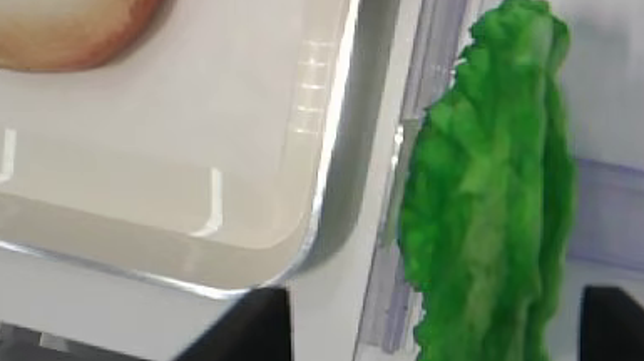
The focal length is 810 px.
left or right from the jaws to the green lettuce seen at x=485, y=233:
right
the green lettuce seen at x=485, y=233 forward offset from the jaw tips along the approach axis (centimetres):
6.6
